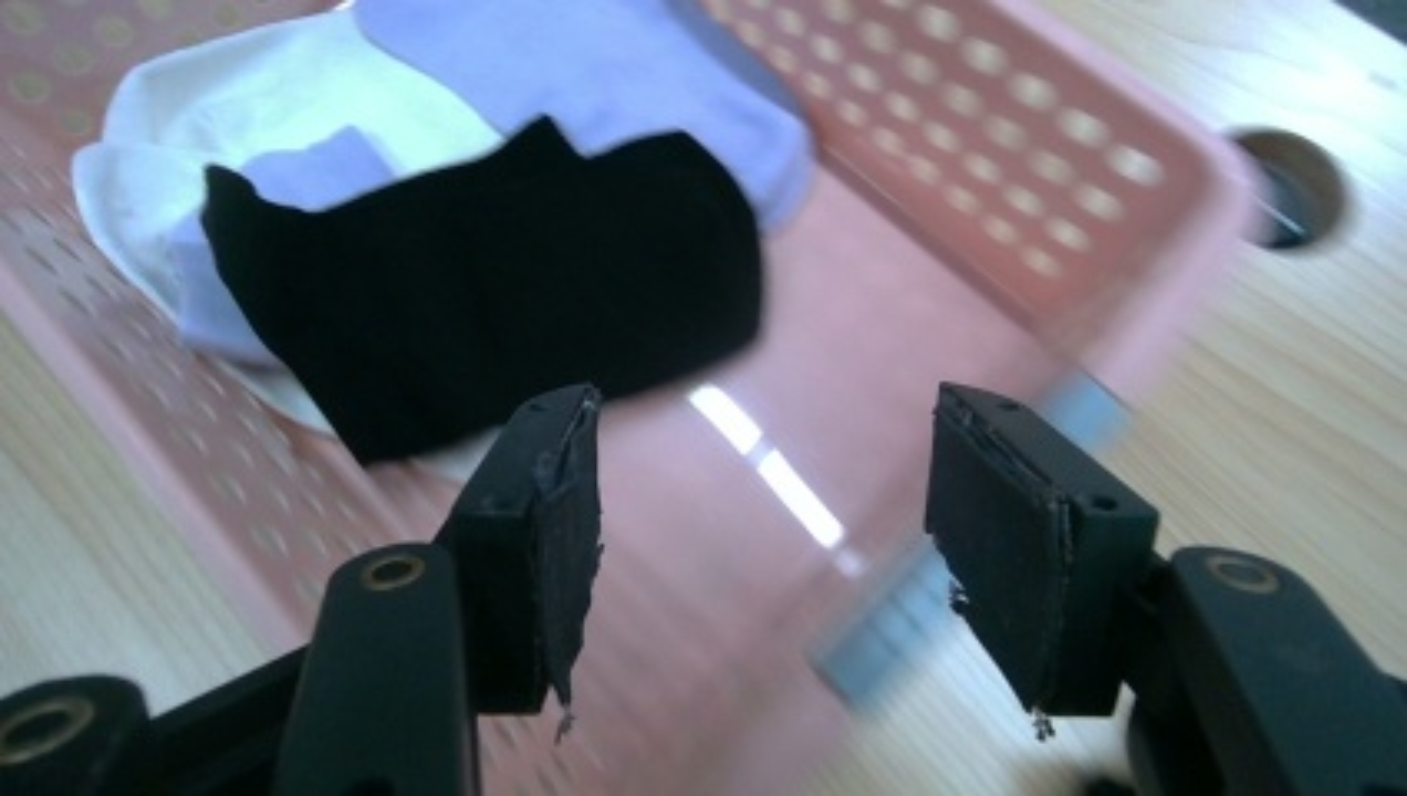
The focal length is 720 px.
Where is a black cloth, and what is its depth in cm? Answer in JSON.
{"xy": [539, 270], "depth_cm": 21.9}
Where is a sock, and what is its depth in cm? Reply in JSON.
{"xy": [598, 64], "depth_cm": 25.3}
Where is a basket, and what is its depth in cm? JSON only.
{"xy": [1000, 257], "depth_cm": 22.3}
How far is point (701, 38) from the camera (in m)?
0.251
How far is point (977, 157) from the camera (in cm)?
20.3
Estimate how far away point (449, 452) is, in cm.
21.7
